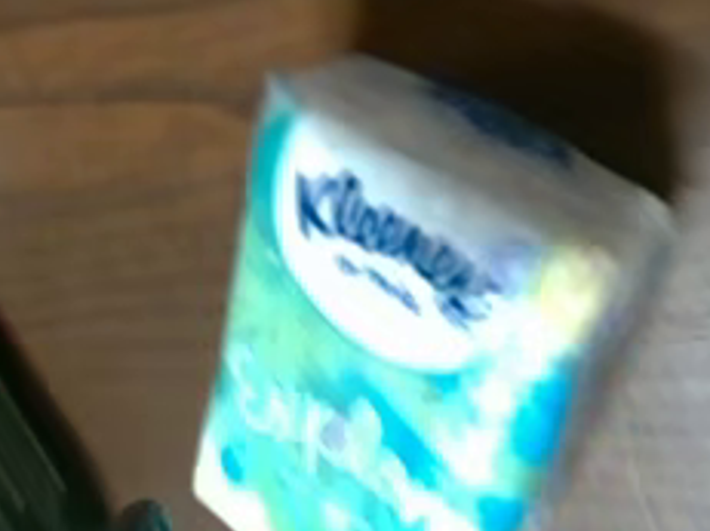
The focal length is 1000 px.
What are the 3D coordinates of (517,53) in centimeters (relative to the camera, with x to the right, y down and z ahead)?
(2.2, -2.9, 13.3)

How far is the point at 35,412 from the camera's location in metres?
0.233

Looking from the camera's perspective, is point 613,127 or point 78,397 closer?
point 613,127

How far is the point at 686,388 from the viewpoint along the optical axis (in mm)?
138

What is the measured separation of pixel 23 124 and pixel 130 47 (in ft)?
0.121

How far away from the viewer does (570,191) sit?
0.388 feet

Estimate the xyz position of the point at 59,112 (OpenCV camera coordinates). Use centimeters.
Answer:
(-5.4, -2.9, 18.9)

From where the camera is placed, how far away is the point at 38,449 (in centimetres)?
22.6

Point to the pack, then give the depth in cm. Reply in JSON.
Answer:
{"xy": [428, 394], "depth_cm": 12.1}

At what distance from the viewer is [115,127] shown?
0.183m

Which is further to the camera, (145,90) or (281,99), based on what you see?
(145,90)

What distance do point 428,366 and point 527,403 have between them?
0.041ft

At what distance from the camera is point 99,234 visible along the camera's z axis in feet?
0.645

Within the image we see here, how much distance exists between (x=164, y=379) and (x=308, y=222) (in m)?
0.089

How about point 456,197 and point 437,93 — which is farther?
point 437,93

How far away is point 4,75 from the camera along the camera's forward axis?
0.637 ft

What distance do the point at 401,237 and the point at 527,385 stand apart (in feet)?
0.073

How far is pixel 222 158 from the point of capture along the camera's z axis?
0.170 metres
